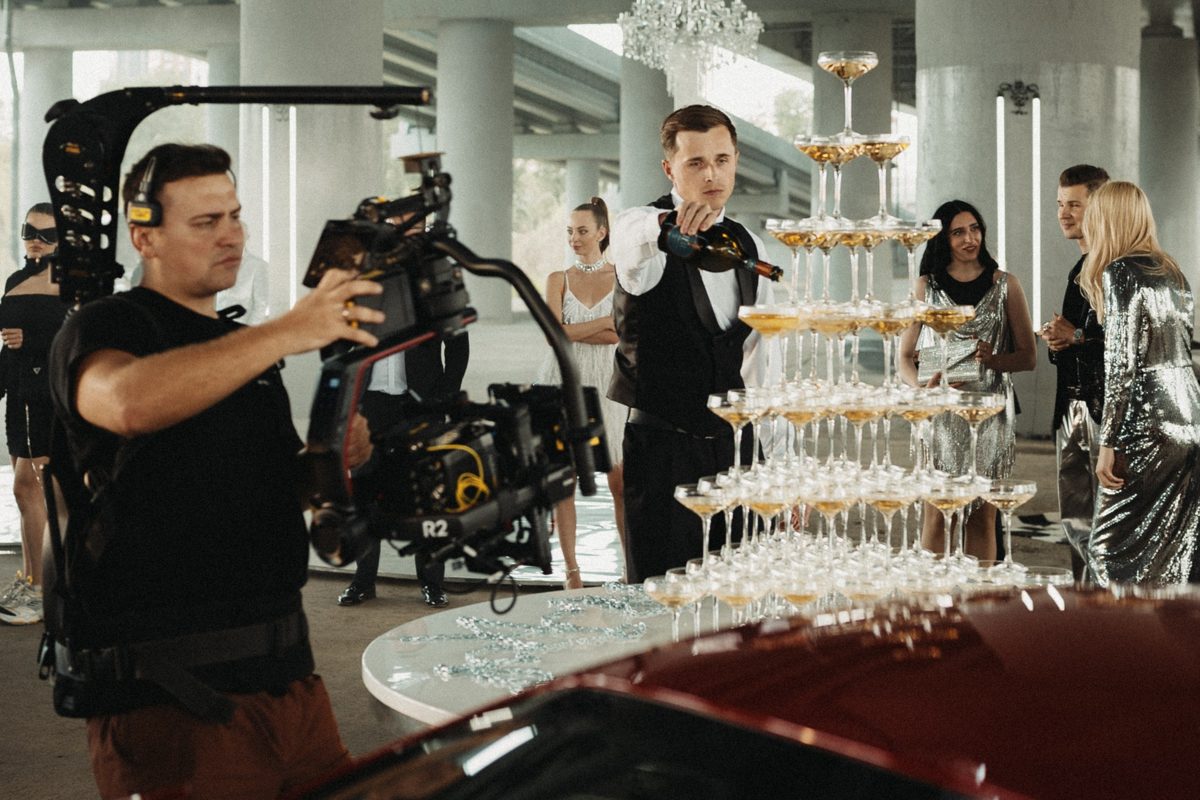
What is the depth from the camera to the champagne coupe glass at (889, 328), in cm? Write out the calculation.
Edges: (913, 305), (884, 383)
True span across the line of sight ≈ 15.7 cm
Span in the image = √((913 − 884)² + (383 − 305)²) = 83 px
Focal length ≈ 1740 px
Depth = focal length × true span ÷ span in the image = 1740 × 15.7 ÷ 83 = 329.1 cm
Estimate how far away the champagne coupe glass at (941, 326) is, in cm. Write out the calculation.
Edges: (922, 300), (922, 384)
True span across the line of sight ≈ 14.8 cm
Span in the image = 384 − 300 = 84 px
Depth = focal length × true span ÷ span in the image = 1740 × 14.8 ÷ 84 = 306.6 cm
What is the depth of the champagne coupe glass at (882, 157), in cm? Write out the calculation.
Edges: (895, 133), (883, 224)
True span across the line of sight ≈ 16.3 cm
Span in the image = √((895 − 883)² + (224 − 133)²) = 92 px
Depth = focal length × true span ÷ span in the image = 1740 × 16.3 ÷ 92 = 308.3 cm
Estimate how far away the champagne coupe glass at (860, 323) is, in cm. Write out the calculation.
Edges: (855, 300), (857, 379)
True span across the line of sight ≈ 14.7 cm
Span in the image = √((857 − 855)² + (379 − 300)²) = 79 px
Depth = focal length × true span ÷ span in the image = 1740 × 14.7 ÷ 79 = 323.8 cm
